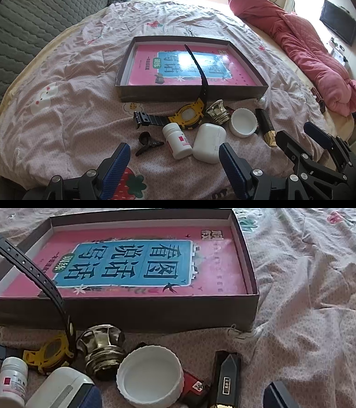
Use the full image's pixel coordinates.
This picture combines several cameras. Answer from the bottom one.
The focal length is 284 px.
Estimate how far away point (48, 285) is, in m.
0.199
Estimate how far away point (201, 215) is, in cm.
41.7
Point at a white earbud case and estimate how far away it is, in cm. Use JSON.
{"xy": [56, 392], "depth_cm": 19.1}
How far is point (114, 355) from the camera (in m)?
0.218
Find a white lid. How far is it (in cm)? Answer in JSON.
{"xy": [149, 377], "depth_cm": 21.0}
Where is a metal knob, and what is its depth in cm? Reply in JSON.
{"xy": [101, 346], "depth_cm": 21.8}
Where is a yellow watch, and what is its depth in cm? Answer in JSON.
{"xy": [49, 351], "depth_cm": 23.8}
